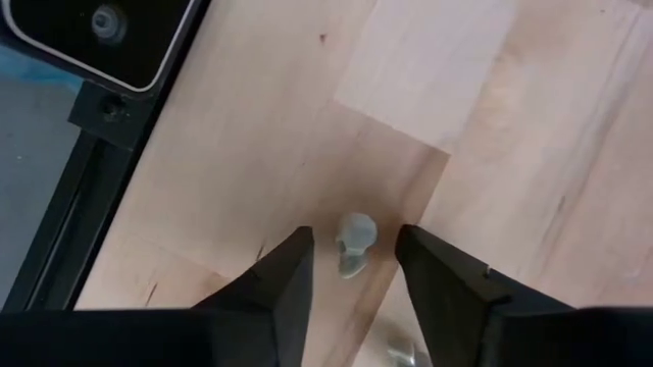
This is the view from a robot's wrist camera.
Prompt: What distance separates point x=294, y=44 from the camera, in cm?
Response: approx. 10.6 centimeters

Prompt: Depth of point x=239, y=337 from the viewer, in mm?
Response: approx. 43 millimeters

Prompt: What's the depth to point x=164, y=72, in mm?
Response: approx. 101 millimeters

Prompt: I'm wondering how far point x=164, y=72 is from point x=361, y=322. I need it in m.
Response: approx. 0.100 meters

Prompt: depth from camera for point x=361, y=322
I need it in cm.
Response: approx. 10.7 centimeters

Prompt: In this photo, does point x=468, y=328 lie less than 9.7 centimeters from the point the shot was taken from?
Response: yes

